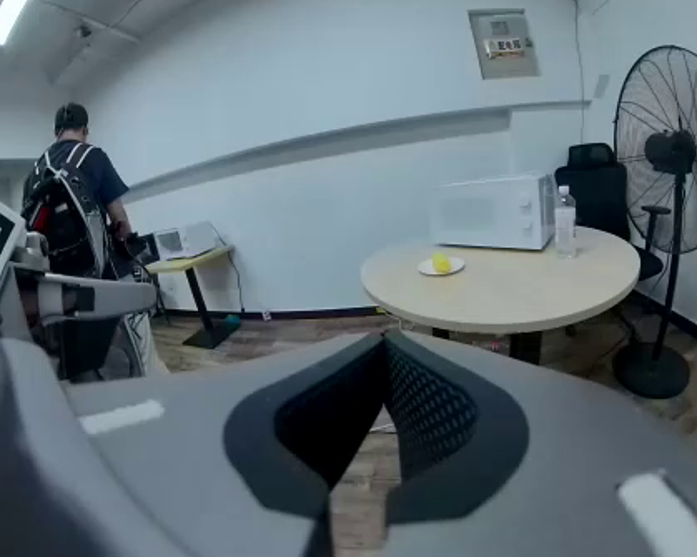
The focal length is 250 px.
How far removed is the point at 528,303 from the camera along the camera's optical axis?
0.476 metres

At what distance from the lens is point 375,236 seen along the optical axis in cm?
186.6

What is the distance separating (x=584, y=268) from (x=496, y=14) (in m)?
1.881

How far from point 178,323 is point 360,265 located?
6.897ft

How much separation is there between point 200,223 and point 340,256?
1201 millimetres

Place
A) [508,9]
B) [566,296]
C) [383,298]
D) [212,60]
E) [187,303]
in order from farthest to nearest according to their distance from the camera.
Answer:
[187,303] → [212,60] → [508,9] → [383,298] → [566,296]

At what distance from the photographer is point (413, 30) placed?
1.114 metres

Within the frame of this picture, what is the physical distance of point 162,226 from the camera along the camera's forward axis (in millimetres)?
2419

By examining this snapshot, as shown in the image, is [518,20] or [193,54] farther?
[193,54]

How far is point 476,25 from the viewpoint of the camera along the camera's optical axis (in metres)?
1.007

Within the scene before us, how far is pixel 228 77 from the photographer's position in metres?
1.548

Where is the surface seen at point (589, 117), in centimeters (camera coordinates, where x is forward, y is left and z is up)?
(101.3, -167.2, 102.4)

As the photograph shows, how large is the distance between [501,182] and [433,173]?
3.265 feet

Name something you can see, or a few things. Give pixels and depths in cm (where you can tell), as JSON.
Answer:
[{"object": "white microwave", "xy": [494, 211], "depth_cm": 75.5}, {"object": "corn cob", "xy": [441, 265], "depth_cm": 72.4}, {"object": "person", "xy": [72, 195]}]

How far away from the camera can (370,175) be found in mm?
1707

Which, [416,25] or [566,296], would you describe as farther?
[416,25]

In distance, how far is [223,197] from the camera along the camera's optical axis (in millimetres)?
2086

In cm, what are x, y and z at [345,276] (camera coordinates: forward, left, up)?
(204.7, 2.8, 1.2)
